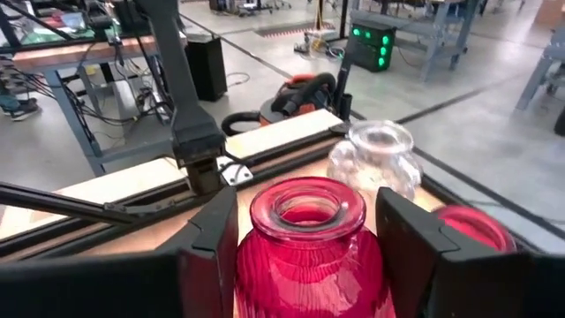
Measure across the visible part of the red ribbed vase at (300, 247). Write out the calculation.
Real span ≈ 4.6 cm
Endpoints: (238, 247), (380, 247)
Apparent span = 380 - 238 = 142 px
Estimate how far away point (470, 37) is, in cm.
417.5
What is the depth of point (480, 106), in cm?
254.8
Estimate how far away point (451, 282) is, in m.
0.066
